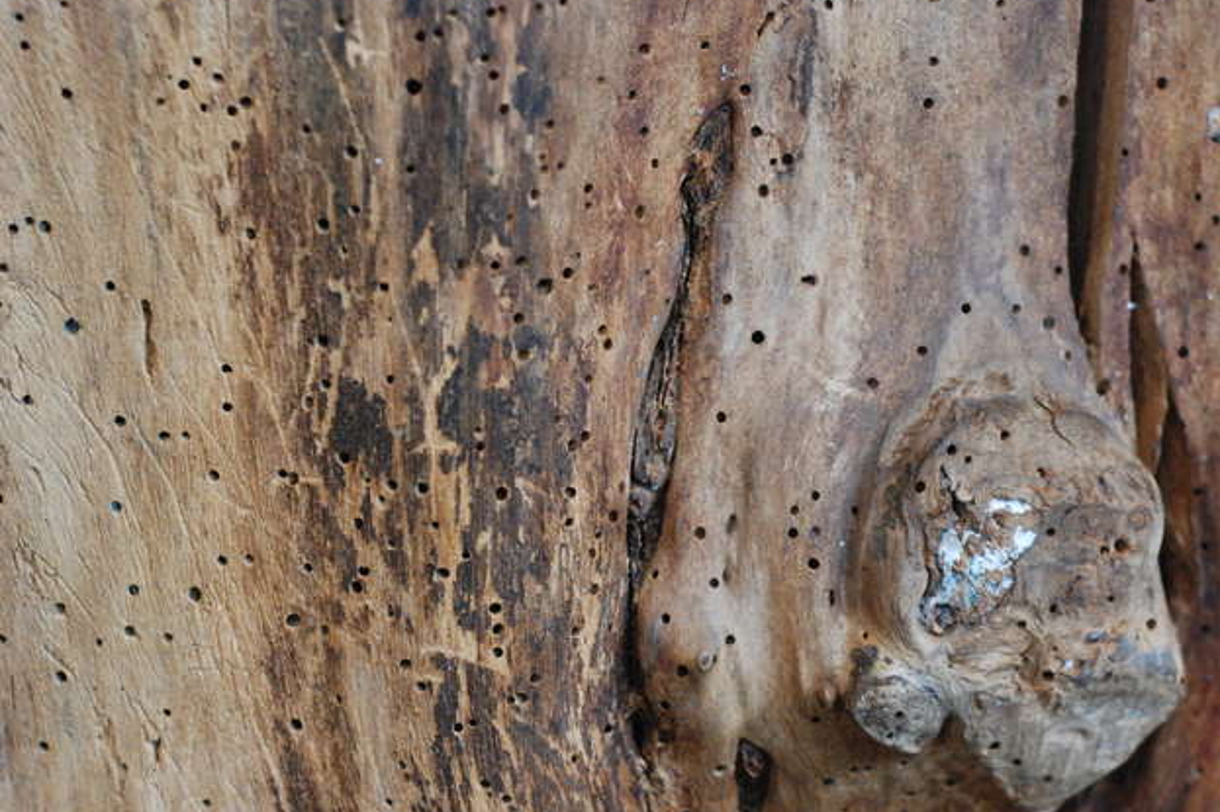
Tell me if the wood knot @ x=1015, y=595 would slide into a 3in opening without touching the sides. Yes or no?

yes

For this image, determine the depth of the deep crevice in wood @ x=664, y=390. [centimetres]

The deep crevice in wood @ x=664, y=390 sits about 41.2cm away.

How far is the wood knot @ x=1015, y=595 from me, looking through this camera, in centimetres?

Somewhere near 40.4cm.

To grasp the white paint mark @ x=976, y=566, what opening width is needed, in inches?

My estimate is 0.6in.

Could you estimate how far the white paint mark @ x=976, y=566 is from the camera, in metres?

0.401m.

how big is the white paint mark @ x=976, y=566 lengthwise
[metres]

close to 0.028m

